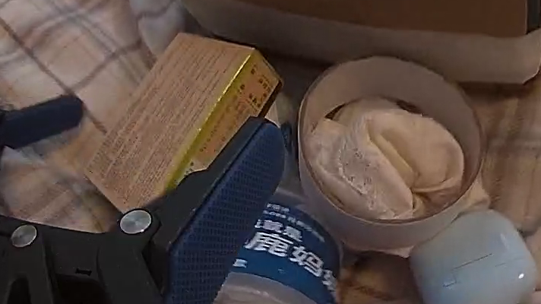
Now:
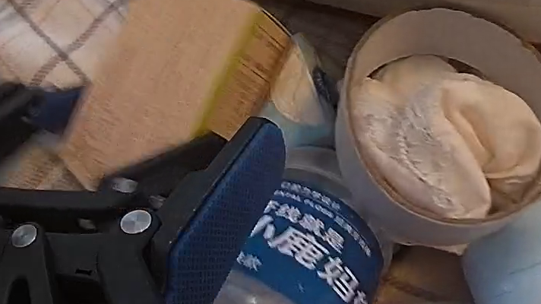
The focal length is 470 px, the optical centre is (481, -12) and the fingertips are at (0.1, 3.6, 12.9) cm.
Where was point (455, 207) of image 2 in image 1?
[385, 211]
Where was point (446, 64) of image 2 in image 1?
[391, 103]
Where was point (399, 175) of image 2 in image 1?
[340, 188]
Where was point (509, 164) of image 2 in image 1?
[436, 180]
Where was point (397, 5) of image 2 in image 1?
[350, 53]
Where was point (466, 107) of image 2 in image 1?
[387, 132]
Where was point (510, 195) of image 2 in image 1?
[440, 205]
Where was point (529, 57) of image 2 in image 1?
[453, 93]
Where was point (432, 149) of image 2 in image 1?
[362, 166]
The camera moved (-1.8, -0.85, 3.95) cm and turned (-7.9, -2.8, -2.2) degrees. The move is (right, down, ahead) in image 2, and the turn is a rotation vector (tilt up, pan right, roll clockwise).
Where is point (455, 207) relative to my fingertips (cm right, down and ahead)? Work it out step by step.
Same point in image 1: (385, 211)
Lens distortion: large, but it mostly cancels out here
Corrected for the turn = (385, 211) rotated by (7.9, 2.8, 2.2) degrees = (406, 131)
Parallax in y = 131 - 207 = -76 px
Pixels from centre = 131 - (-12) = 143 px
Depth = (focal length × move down - pixels from centre × move ahead) / parallax = (470 × (-0.85) - 143 × 3.95) / (-76) = (-399.5 - 564.85) / (-76) = -964.35 / (-76) = 12.7 cm
Right of the camera ≈ -0.8 cm
Down from the camera ≈ 6.5 cm
Offset = (right, down, depth) - fingertips = (-0.8, 6.5, 12.7) - (0.1, 3.6, 12.9) = (-0.9, 2.9, -0.2) cm
Would the fingertips close on that exact spot? no
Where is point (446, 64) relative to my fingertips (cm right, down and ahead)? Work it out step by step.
Same point in image 1: (391, 103)
Lens distortion: too large to triangulate
Depth ≈ 18.2 cm
Right of the camera = (x - centre x) × depth / focal length = (446 - 481) × 18.2 / 470 = -1.4 cm
Down from the camera = (y - centre y) × depth / focal length = (64 - (-12)) × 18.2 / 470 = 2.9 cm
Offset = (right, down, depth) - fingertips = (-1.4, 2.9, 18.2) - (0.1, 3.6, 12.9) = (-1.5, -0.7, 5.3) cm
Would the fingertips close on that exact spot? no
